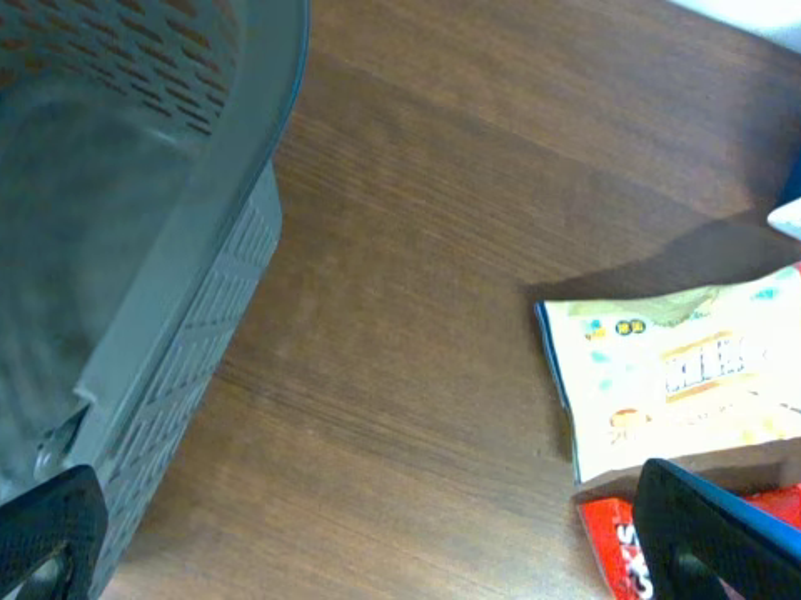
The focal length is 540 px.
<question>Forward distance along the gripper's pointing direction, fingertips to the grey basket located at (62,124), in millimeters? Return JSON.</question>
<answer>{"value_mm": 349}</answer>
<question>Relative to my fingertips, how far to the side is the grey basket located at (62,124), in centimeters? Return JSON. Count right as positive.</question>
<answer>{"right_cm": -23.4}</answer>
